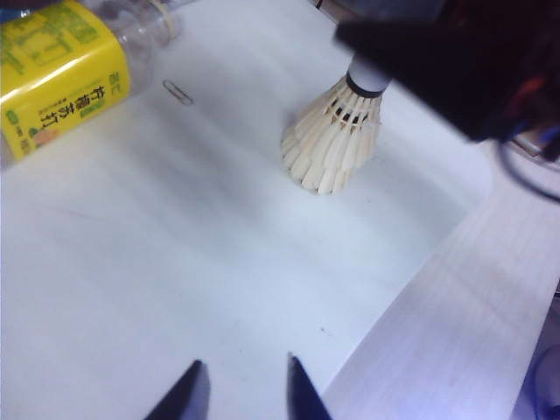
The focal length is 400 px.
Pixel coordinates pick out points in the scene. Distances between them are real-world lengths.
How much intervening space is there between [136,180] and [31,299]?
9.2 cm

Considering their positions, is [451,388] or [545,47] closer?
[545,47]

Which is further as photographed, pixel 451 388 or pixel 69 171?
pixel 451 388

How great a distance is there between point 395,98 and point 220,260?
0.794 ft

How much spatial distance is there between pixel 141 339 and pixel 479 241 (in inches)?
13.52

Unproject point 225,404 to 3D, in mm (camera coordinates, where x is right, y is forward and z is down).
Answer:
(-34, 220, 107)

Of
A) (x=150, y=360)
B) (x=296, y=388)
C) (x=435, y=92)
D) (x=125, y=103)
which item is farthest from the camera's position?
(x=125, y=103)

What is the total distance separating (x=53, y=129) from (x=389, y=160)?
253 mm

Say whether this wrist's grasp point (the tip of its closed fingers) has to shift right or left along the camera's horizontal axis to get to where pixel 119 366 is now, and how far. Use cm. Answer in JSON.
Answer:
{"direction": "left", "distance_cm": 8.0}

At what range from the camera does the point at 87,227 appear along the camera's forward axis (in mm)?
240

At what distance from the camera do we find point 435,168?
360 mm

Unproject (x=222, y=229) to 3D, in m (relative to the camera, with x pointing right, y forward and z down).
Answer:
(-0.044, 0.267, 0.013)

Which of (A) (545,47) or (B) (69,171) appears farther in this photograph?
(B) (69,171)

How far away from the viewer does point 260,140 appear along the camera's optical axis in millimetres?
313

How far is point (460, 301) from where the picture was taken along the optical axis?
0.372 meters

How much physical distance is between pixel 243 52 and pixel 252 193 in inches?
5.69

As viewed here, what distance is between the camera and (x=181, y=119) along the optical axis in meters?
0.298

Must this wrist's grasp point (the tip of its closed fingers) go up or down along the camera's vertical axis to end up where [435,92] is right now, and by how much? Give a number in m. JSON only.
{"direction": "up", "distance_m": 0.094}

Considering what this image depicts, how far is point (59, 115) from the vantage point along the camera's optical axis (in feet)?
0.767

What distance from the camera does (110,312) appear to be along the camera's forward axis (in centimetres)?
22.3

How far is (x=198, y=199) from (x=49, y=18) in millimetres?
135

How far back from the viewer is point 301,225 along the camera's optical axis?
288mm

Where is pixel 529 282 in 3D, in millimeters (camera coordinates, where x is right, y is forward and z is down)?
(249, 411, 73)

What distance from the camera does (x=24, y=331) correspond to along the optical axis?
206 millimetres

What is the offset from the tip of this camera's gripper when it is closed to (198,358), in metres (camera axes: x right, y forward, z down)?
(-0.041, 0.131, 0.046)

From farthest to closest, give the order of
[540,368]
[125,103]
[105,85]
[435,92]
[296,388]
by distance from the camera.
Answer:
[540,368] > [125,103] > [105,85] > [435,92] > [296,388]

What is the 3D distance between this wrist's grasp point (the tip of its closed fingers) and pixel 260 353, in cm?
15.1
